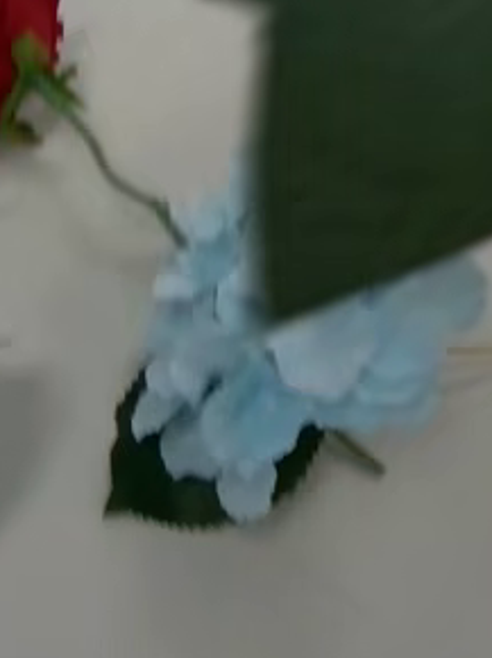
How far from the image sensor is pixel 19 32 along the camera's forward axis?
381mm

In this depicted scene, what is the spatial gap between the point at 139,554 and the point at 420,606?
0.14 meters

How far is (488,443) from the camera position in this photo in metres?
0.48

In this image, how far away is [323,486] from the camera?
42.8cm

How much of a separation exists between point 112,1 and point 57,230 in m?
0.15

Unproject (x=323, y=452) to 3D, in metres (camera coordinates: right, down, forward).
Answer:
(0.037, 0.058, 0.435)

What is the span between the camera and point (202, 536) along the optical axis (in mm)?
397

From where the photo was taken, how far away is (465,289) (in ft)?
1.13

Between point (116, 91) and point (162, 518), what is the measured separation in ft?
0.72

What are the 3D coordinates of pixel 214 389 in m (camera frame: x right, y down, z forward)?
(-0.012, 0.023, 0.374)

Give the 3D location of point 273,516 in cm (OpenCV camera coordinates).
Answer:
(1.3, 8.2, 41.3)

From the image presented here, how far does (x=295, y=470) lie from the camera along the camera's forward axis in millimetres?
415

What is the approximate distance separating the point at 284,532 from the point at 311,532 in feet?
0.04

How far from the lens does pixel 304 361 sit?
0.33 metres

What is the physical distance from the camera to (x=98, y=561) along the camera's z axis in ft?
1.24

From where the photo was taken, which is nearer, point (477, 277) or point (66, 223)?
point (477, 277)

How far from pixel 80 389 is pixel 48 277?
54 mm

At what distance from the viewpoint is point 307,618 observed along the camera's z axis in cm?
40.1

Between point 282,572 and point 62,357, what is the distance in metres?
0.13
